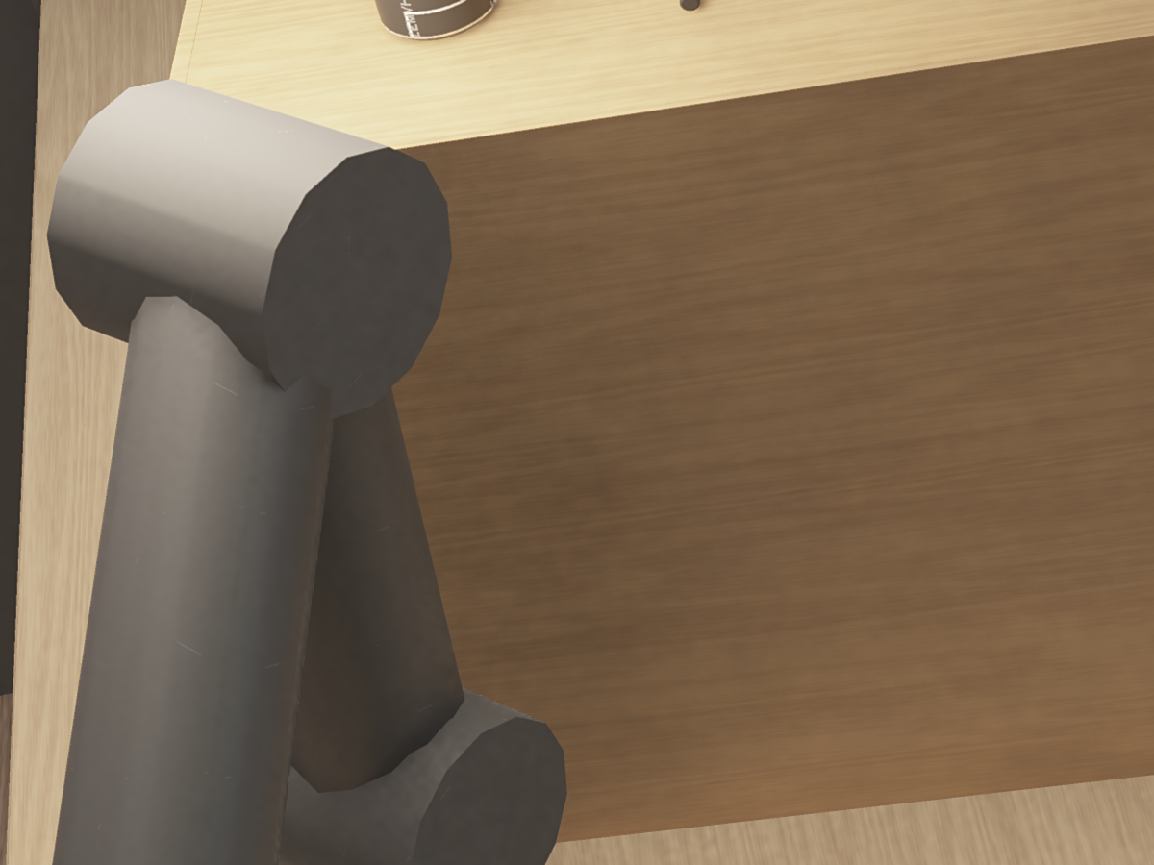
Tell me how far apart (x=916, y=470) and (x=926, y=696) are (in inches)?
5.75

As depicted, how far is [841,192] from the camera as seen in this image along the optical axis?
1.325 metres

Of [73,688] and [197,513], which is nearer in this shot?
[197,513]

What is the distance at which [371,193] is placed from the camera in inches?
46.70

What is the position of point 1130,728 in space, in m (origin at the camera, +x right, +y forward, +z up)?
(0.264, 1.535, -0.141)

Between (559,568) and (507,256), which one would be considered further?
(559,568)

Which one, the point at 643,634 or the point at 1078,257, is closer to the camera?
the point at 1078,257

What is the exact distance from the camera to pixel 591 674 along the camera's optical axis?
1.521m

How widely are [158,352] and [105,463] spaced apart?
72.5 cm

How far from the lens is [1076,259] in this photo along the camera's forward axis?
1.345 m

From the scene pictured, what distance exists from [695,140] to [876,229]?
0.289 ft

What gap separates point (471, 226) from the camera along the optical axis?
4.404 ft

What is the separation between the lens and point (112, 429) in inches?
75.55

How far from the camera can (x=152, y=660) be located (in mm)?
1145

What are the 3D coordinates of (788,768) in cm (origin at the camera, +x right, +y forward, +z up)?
(10.2, 156.1, -16.3)

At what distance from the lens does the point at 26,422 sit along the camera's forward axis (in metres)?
1.941

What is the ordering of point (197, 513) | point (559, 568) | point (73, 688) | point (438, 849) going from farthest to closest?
1. point (73, 688)
2. point (559, 568)
3. point (438, 849)
4. point (197, 513)

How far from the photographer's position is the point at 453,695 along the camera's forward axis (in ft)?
4.446

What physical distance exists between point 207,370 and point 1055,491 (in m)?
0.438

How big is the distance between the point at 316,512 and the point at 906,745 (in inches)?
17.91

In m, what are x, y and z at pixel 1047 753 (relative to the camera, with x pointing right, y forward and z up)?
(0.227, 1.548, -0.154)

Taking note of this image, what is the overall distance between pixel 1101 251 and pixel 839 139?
12.5 cm

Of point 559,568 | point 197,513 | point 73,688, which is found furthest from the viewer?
point 73,688
